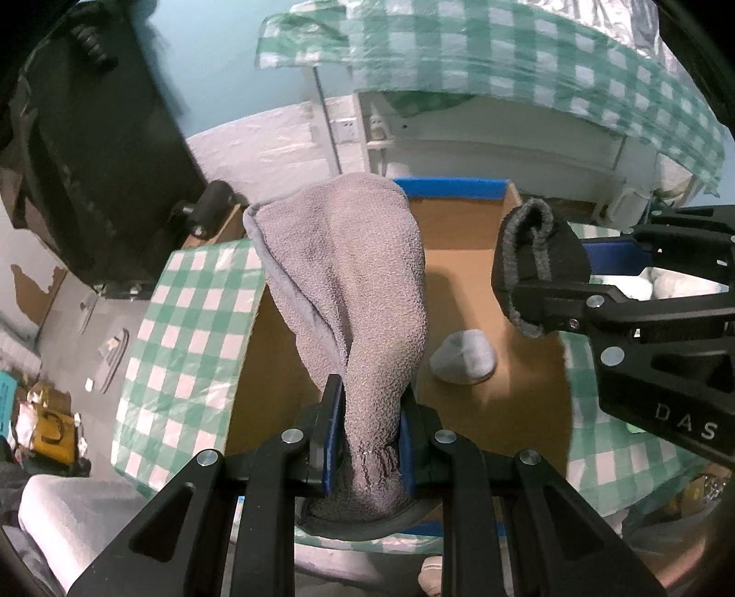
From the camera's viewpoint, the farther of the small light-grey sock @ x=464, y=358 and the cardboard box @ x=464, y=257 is the cardboard box.
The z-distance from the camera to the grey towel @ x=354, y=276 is 13 cm.
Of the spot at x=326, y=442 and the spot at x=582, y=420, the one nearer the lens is the spot at x=326, y=442.
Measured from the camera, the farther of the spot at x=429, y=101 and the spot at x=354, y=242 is the spot at x=429, y=101.
